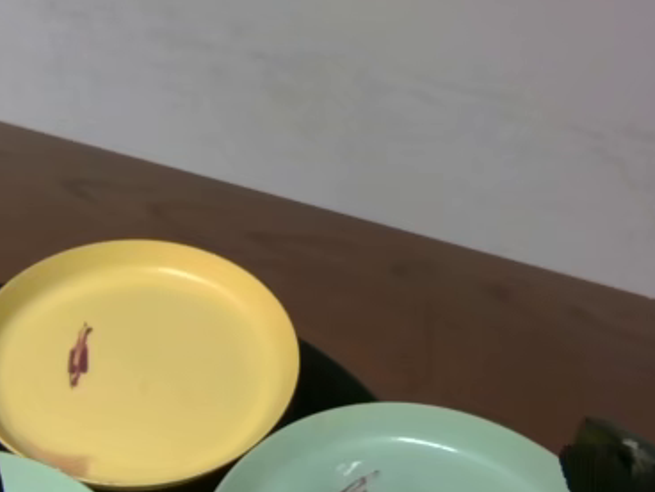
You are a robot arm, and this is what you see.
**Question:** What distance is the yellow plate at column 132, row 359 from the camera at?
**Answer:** 331mm.

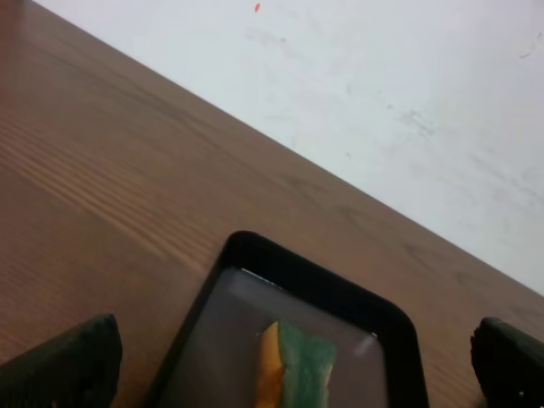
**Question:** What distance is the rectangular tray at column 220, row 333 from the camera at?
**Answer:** 281mm.

